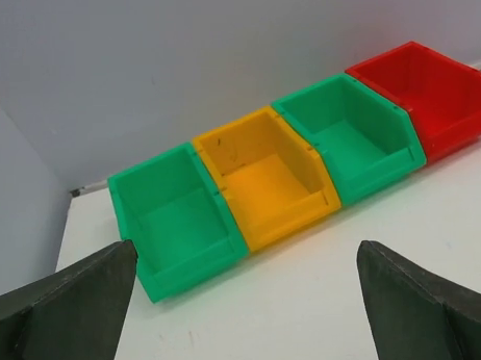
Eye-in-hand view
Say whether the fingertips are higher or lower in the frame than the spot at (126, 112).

lower

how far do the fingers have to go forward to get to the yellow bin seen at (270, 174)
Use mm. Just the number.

313

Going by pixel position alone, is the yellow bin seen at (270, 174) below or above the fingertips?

above

